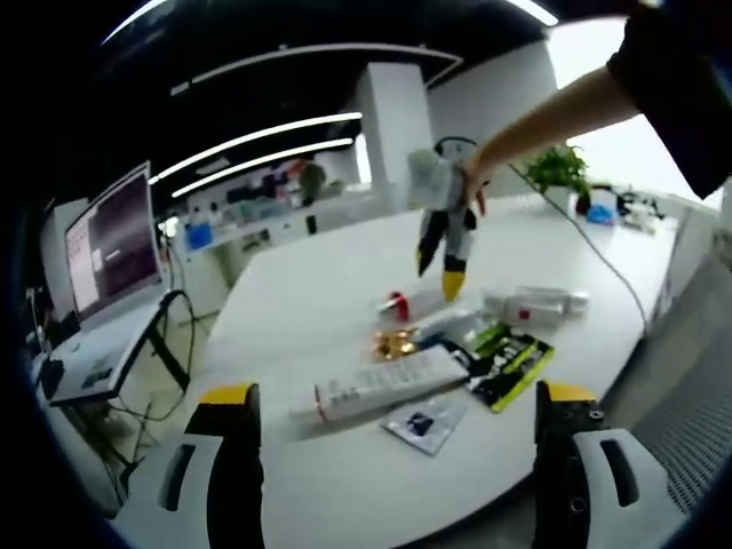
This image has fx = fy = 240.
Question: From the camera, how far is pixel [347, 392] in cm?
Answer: 22 centimetres.

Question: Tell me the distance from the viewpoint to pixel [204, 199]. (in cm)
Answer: 390 centimetres.

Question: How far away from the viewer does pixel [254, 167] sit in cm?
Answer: 411 centimetres.

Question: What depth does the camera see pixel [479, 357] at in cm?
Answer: 26 centimetres.

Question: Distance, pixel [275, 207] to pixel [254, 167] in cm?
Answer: 198 centimetres.

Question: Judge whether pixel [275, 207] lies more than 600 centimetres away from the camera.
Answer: No.

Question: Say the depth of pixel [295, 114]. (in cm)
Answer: 337 centimetres.

